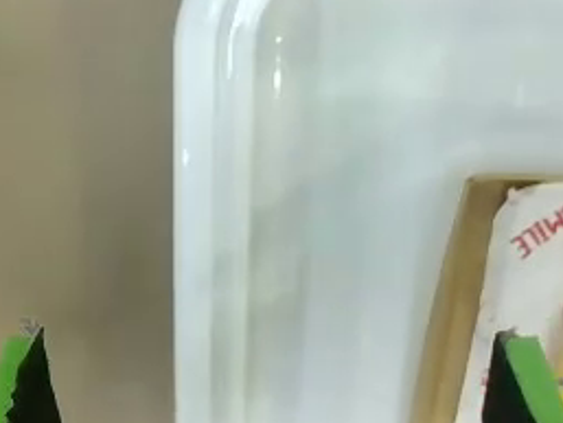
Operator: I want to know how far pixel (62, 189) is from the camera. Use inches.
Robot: Looks like 8.8 in.
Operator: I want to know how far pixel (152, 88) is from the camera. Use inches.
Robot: Looks like 8.4 in.
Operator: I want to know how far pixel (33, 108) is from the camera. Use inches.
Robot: Looks like 8.5 in.
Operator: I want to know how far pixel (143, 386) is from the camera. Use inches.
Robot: Looks like 9.6 in.
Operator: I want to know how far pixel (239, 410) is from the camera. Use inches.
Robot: Looks like 8.6 in.
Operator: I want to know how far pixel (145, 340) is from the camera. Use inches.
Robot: Looks like 9.4 in.
